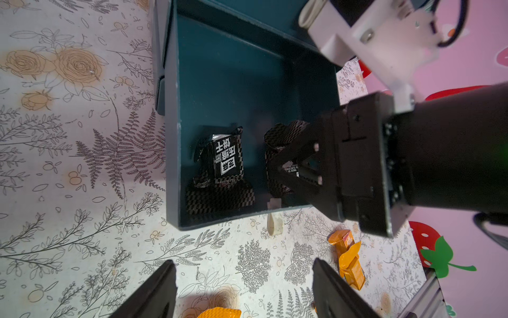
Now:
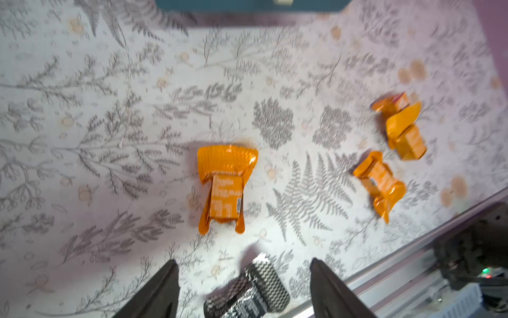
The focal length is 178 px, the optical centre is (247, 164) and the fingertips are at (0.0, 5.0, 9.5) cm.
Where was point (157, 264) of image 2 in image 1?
out of view
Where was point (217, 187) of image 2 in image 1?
out of view
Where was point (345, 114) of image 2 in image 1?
[309, 248]
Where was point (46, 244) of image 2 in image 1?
out of view
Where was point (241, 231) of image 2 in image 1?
out of view
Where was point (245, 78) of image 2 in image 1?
[233, 222]
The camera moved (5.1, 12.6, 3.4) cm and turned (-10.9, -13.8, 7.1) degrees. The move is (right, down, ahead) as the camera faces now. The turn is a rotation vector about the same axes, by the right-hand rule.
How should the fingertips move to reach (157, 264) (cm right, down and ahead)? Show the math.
Same point in image 1: out of view, so can't triangulate
Depth ≈ 17.6 cm
Right of the camera ≈ -8.9 cm
Down from the camera ≈ 9.2 cm
From the fingertips = (right, down, depth) − fingertips = (-8.9, 9.2, 17.6) − (0.0, 5.0, 9.5) = (-8.9, 4.2, 8.1) cm
Between the fingers? no
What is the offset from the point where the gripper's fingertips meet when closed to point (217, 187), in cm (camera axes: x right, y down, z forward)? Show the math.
Same point in image 1: out of view, so can't triangulate
Depth ≈ 18.2 cm
Right of the camera ≈ -3.0 cm
Down from the camera ≈ 2.2 cm
From the fingertips = (right, down, depth) − fingertips = (-3.0, 2.2, 18.2) − (0.0, 5.0, 9.5) = (-3.0, -2.8, 8.7) cm
Between the fingers? no
